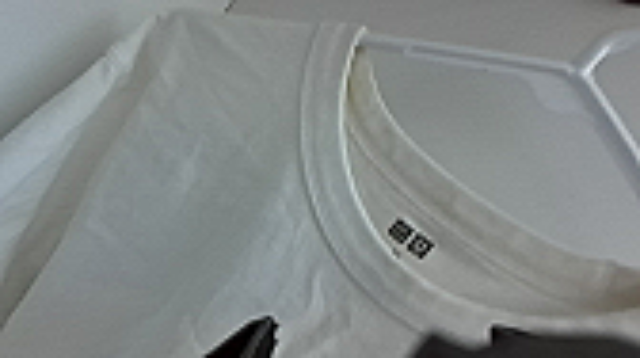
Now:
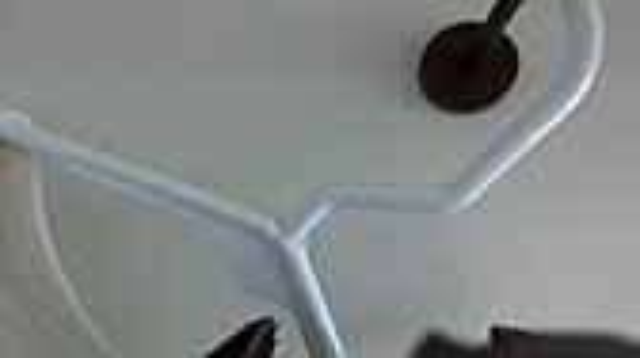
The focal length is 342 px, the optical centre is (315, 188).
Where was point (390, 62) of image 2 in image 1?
out of view
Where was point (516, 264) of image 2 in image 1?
out of view
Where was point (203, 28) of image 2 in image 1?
out of view
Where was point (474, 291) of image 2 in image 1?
out of view
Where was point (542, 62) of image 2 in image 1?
out of view
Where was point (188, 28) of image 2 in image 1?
out of view
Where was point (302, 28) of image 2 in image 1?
out of view
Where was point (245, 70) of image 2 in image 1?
out of view
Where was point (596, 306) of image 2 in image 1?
out of view
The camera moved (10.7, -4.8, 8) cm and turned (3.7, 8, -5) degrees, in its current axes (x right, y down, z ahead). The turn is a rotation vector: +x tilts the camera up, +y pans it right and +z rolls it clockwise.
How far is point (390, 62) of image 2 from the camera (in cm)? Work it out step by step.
Same point in image 1: out of view, so can't triangulate
Depth by eye ≈ 16.1 cm
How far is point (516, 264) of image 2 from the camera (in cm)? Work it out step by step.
Same point in image 1: out of view, so can't triangulate
Depth by eye ≈ 14.7 cm
